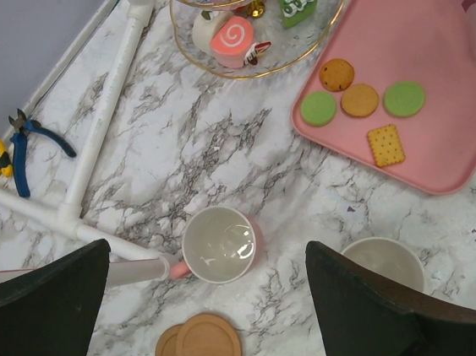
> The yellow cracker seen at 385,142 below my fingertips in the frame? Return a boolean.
false
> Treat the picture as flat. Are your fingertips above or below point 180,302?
above
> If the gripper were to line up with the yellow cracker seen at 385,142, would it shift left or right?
right
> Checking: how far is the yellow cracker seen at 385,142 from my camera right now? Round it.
40 cm
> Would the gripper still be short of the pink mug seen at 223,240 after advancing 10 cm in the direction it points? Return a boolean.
true
